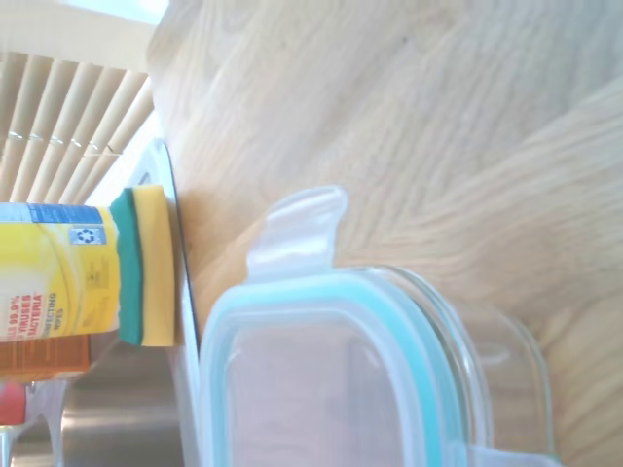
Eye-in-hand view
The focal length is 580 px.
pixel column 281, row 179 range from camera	29.9 cm
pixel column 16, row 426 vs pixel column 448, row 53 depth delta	63.9 cm
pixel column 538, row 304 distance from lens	18.0 cm
